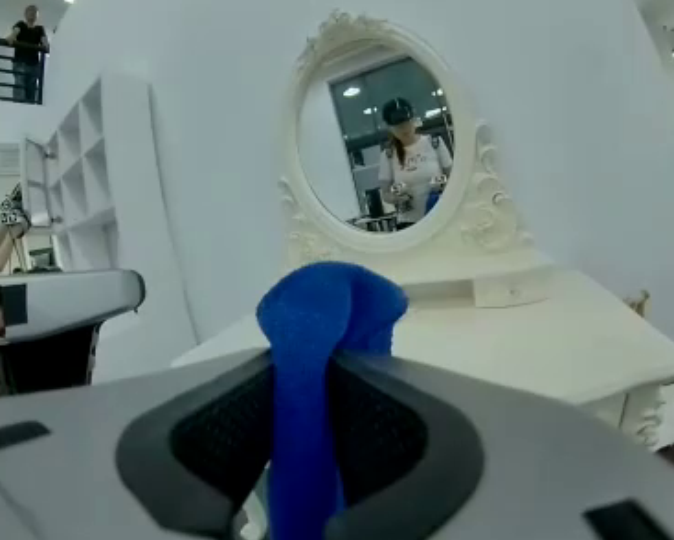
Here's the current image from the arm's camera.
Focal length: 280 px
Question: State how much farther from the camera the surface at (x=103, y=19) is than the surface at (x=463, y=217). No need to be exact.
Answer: Close to 299 mm.

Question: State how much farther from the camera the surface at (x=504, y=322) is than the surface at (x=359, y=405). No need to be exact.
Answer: Close to 446 mm.

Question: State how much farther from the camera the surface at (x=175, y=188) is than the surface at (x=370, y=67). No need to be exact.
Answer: Close to 394 mm.

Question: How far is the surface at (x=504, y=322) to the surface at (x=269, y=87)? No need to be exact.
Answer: Roughly 919 mm in a straight line.

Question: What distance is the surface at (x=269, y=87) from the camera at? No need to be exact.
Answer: Roughly 755 mm from the viewpoint.

